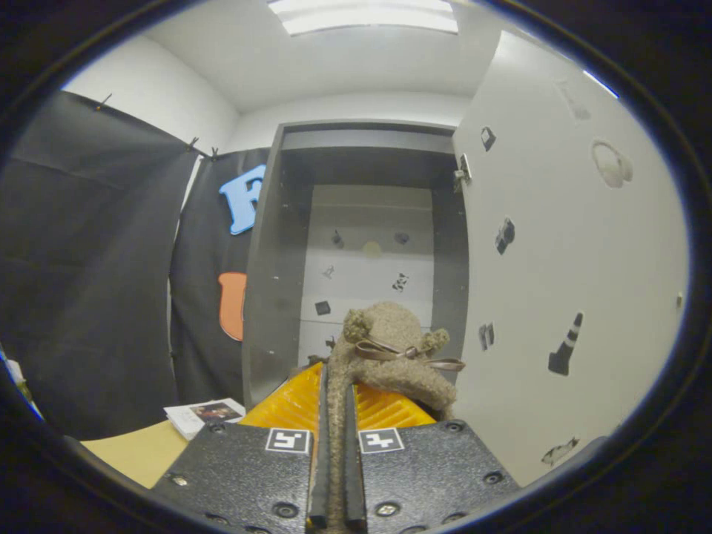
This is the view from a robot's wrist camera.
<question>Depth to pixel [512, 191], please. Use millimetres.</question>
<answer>233 millimetres</answer>
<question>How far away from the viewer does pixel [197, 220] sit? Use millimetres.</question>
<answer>919 millimetres</answer>
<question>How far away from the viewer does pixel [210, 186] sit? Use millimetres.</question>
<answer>984 millimetres</answer>
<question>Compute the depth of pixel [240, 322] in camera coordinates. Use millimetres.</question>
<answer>810 millimetres</answer>
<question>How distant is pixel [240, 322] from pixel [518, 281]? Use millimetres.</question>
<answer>872 millimetres</answer>
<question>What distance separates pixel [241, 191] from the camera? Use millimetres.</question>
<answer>968 millimetres</answer>
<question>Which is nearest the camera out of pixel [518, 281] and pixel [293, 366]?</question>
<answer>pixel [518, 281]</answer>
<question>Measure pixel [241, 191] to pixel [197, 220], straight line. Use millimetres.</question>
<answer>255 millimetres</answer>
